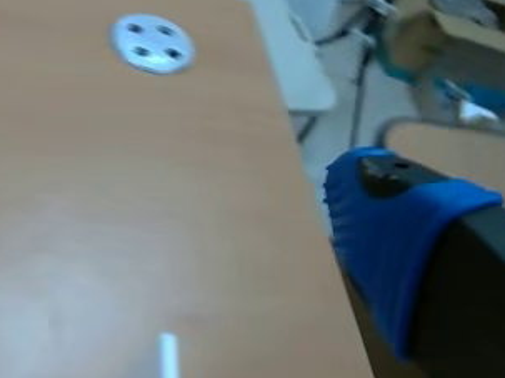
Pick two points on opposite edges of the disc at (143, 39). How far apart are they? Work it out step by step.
True span ≈ 7.9 cm
Endpoints: (113, 24), (191, 63)
Apparent span = √((191 − 113)² + (63 − 24)²) = 87 px
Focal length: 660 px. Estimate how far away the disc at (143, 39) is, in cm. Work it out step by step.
Depth = focal length × true span ÷ apparent span = 660 × 7.9 ÷ 87 = 59.9 cm
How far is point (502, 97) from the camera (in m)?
2.023
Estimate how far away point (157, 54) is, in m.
0.586
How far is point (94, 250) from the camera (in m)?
0.437
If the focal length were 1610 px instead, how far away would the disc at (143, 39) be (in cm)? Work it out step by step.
Depth = focal length × true span ÷ apparent span = 1610 × 7.9 ÷ 87 = 146.2 cm
